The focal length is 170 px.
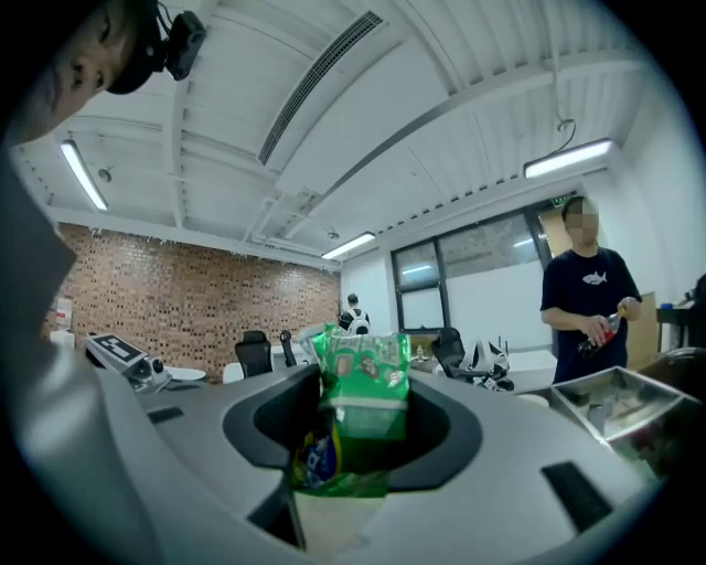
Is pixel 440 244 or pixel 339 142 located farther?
pixel 440 244

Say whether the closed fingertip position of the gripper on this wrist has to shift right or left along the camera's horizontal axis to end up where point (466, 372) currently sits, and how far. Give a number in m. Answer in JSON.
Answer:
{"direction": "right", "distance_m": 1.028}

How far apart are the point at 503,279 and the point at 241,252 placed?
4524 millimetres

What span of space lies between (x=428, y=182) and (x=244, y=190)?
2.486 metres

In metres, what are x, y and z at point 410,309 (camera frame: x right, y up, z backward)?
(1.174, -0.519, -3.150)

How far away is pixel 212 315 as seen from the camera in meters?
2.409

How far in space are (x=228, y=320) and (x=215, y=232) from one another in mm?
1671

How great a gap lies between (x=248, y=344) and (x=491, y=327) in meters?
3.638

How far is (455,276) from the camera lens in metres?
2.633

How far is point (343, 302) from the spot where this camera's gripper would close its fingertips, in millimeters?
4064

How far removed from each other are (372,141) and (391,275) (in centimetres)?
256.9

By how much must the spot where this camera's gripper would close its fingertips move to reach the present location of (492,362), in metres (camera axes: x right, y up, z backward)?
(1.271, -0.657, -1.038)

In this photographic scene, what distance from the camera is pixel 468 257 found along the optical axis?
249.5 centimetres

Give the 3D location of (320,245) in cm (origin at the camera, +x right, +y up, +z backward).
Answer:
(-69.7, 85.9, -373.3)

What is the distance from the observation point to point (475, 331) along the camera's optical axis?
2.268 meters

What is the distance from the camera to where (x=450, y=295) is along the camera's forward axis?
2.652m

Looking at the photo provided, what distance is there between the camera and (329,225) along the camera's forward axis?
298.9 centimetres

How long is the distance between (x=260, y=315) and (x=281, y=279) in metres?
0.849

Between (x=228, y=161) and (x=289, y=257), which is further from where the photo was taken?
(x=289, y=257)

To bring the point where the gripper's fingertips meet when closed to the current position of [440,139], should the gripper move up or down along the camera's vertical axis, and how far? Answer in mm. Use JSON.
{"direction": "up", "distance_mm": 1581}

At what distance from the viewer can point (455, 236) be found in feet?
8.799

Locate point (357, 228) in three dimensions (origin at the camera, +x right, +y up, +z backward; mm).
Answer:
(136, 1057, -3169)

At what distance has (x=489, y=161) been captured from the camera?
1.479 meters

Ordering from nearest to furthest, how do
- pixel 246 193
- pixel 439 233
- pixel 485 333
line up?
pixel 246 193, pixel 485 333, pixel 439 233

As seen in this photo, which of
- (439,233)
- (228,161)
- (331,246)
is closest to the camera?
(228,161)

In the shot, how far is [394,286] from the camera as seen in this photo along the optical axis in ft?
11.021

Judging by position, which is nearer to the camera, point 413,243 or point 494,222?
point 494,222
